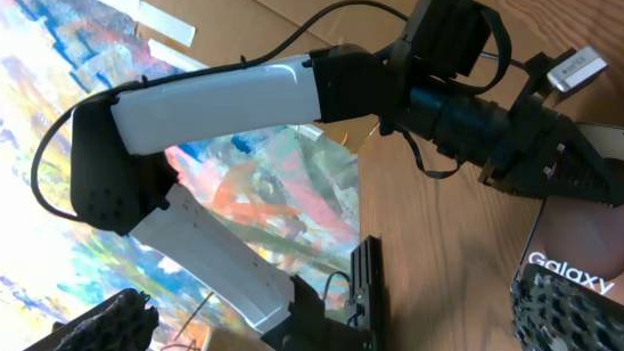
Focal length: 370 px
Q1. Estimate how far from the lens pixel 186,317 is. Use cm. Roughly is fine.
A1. It's roughly 153 centimeters from the lens.

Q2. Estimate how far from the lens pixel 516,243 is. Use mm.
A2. 379 millimeters or so.

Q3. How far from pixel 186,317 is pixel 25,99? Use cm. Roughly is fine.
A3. Estimated: 98 centimeters.

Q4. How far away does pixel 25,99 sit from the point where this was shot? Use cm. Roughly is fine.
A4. 99 centimeters.

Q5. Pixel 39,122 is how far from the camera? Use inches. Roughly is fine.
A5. Close to 41 inches.

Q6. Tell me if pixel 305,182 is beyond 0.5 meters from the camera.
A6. yes

